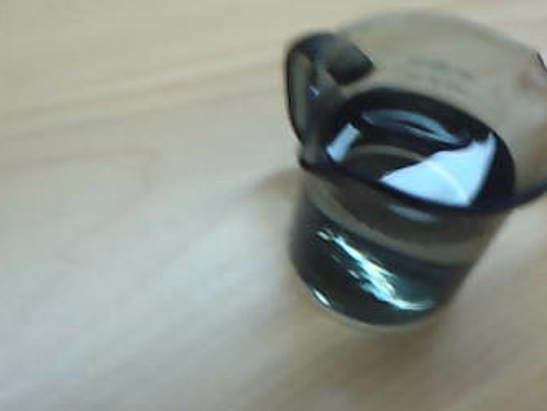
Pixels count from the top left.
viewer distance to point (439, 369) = 7.5 inches
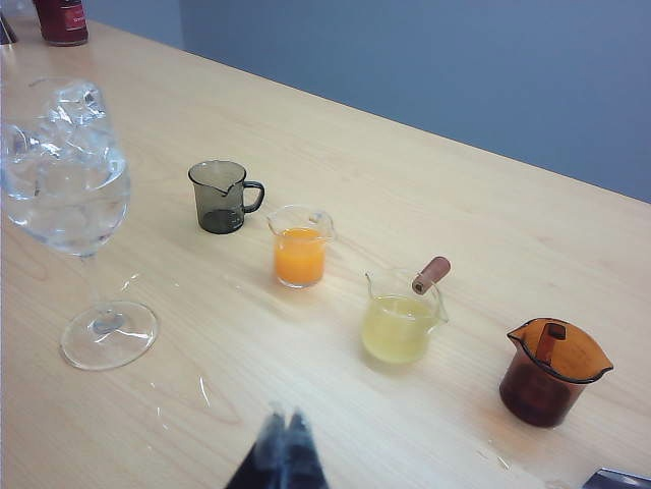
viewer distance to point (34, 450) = 11.9 inches
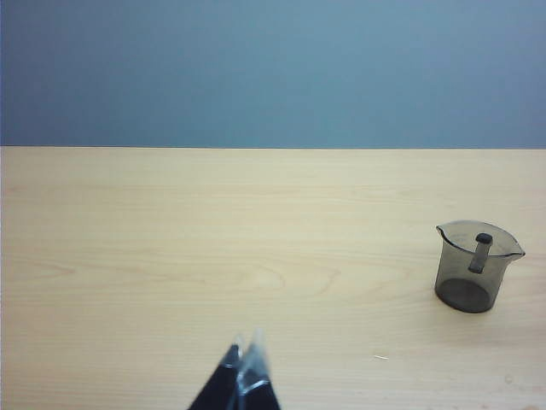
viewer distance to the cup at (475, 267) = 12.3 inches
